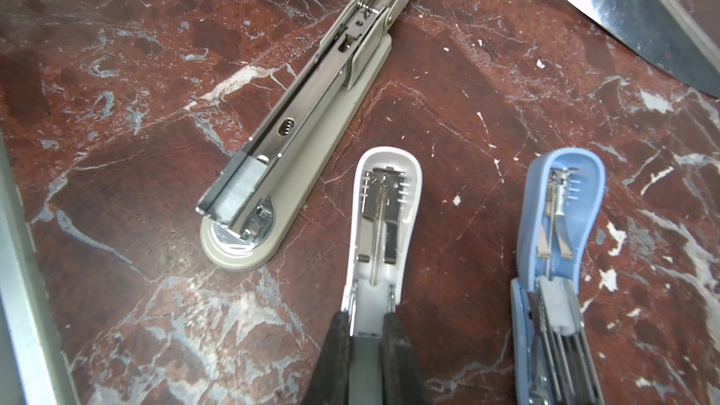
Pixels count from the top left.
shift to point the fingers at the opened blue small stapler at (x=556, y=223): Right 4 in and up 0 in
